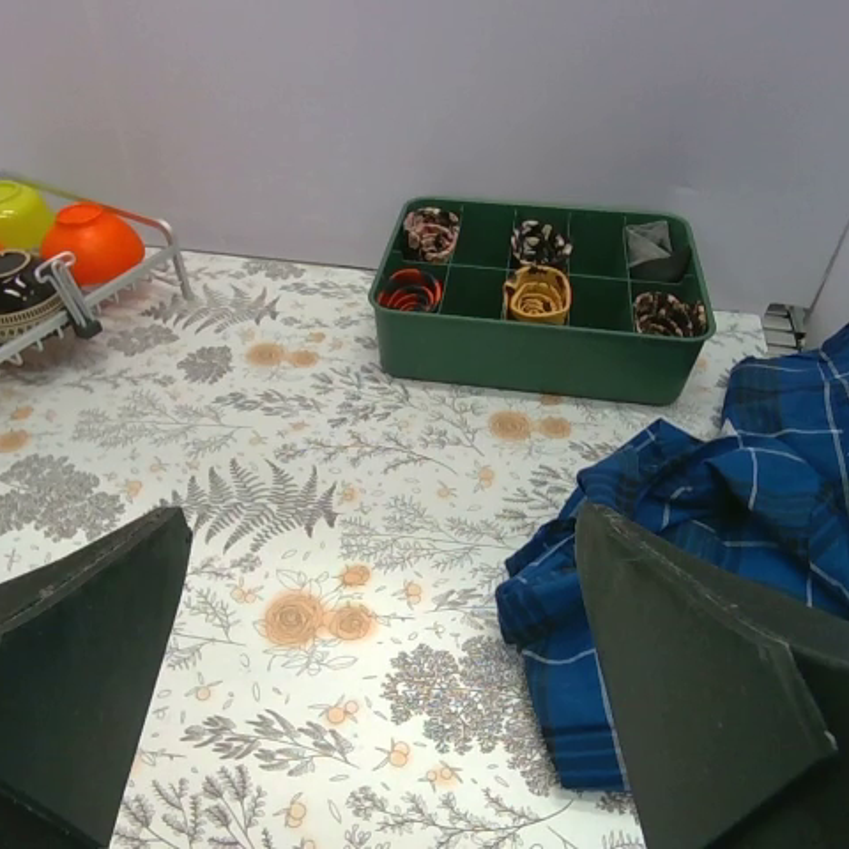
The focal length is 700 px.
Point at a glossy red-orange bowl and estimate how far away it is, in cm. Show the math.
Position in the image: (105, 243)
Edge pixels: (56, 218), (125, 270)
Size in pixels = √((125 − 56)² + (270 − 218)²) = 86 px
Real size ≈ 8.6 cm
Distance = focal length × real size ÷ size in pixels = 700 × 8.6 ÷ 86 = 70.0 cm
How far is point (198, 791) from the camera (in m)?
0.408
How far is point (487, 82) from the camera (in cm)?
69.0
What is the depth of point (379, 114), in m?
0.735
